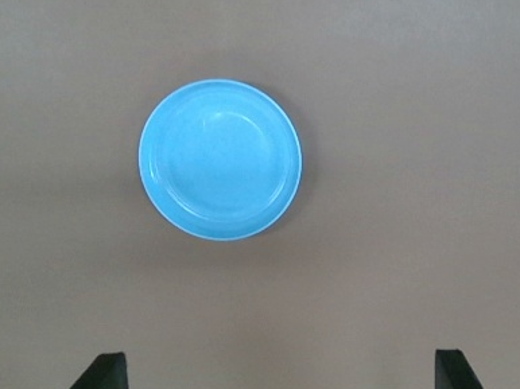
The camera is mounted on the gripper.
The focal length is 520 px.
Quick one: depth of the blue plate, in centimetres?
64.8cm
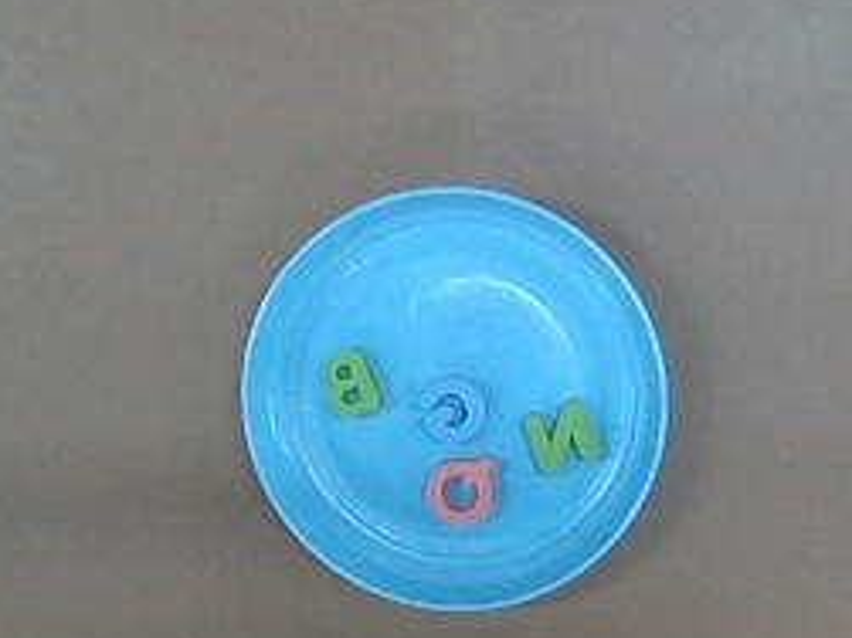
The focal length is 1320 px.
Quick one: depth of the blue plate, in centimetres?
62.2cm
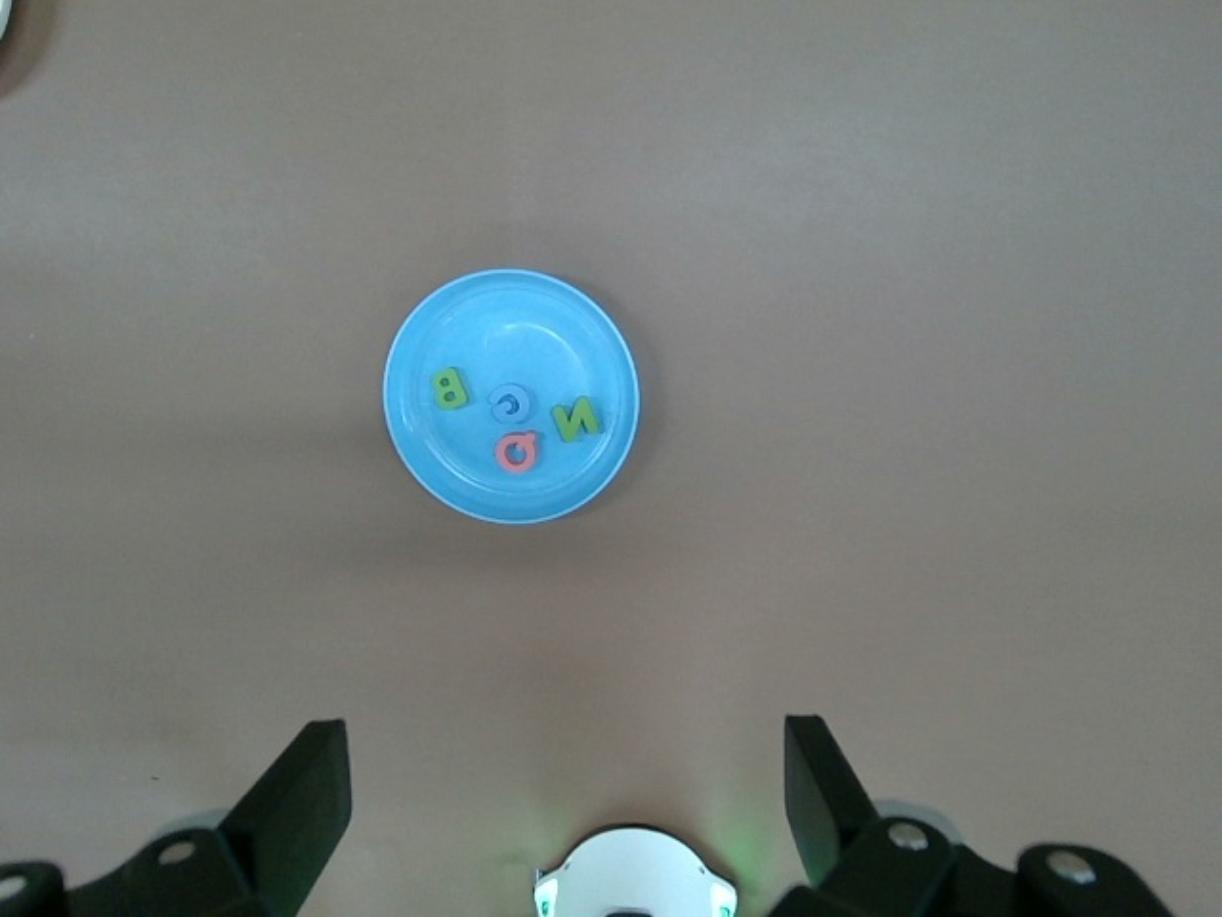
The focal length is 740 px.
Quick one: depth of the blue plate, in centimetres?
58.2cm
